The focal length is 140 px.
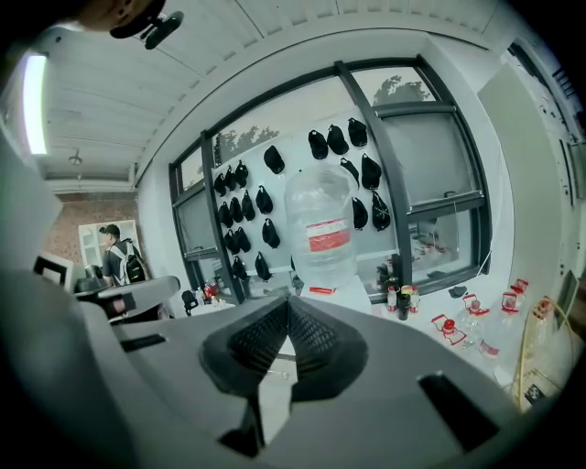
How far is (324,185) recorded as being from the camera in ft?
1.538

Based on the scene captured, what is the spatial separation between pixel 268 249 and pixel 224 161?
1.118 metres

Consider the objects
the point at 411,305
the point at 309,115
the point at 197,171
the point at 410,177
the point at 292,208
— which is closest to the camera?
the point at 292,208

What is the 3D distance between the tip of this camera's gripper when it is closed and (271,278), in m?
1.383

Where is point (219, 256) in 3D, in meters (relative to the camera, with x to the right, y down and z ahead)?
(-0.801, 0.293, 1.408)

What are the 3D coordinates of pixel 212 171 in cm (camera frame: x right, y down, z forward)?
(-92.4, -68.4, 141.8)

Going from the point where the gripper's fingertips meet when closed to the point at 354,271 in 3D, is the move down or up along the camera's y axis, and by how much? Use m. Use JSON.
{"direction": "down", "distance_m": 0.121}

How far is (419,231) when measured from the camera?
854 mm

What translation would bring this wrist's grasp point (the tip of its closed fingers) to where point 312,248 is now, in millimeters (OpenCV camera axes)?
(83, 15, 396)

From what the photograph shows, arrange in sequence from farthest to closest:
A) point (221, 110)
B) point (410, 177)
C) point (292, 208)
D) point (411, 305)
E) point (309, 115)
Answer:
point (221, 110) > point (309, 115) > point (410, 177) > point (411, 305) > point (292, 208)

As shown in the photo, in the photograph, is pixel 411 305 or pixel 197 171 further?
pixel 197 171

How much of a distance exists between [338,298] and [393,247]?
2.510ft

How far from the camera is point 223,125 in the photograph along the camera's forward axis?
52.20 inches

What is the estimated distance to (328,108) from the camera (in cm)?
95.2

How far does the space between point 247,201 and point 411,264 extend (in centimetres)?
148.7

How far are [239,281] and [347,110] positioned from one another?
2.006 meters

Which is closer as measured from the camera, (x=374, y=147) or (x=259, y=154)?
(x=374, y=147)

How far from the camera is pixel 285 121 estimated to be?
1097 millimetres

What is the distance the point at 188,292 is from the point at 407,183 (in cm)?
263.7

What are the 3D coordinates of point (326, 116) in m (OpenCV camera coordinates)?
(0.291, -0.963, 0.963)

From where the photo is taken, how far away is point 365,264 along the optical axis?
43.86 inches

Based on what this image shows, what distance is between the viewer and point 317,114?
38.99 inches

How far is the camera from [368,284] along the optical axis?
3.730 feet

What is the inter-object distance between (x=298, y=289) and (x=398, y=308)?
35.14 inches

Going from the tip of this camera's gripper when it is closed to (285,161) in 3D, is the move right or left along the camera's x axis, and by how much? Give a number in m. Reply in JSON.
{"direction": "left", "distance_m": 0.054}

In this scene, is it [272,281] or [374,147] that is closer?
[374,147]

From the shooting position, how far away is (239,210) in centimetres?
134.1
